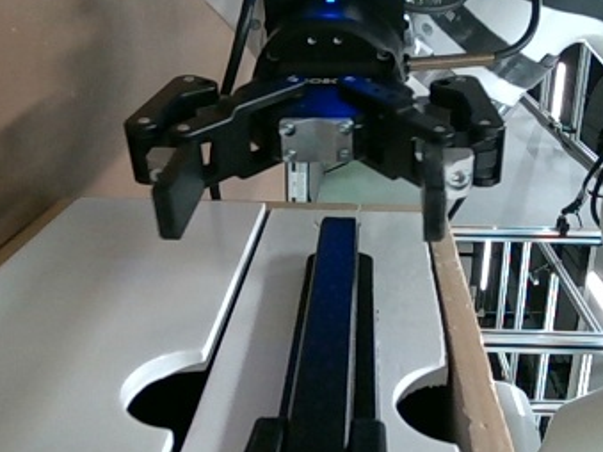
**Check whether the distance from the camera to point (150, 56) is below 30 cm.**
No

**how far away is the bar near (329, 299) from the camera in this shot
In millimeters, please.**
Depth: 210 mm.

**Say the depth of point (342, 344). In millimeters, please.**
Depth: 187 mm.

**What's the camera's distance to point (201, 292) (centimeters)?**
Looks like 27.7 cm.

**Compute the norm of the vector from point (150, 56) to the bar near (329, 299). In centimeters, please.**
Roughly 38.4 cm.

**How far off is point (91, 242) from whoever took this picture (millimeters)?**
Roughly 323 mm from the viewpoint.

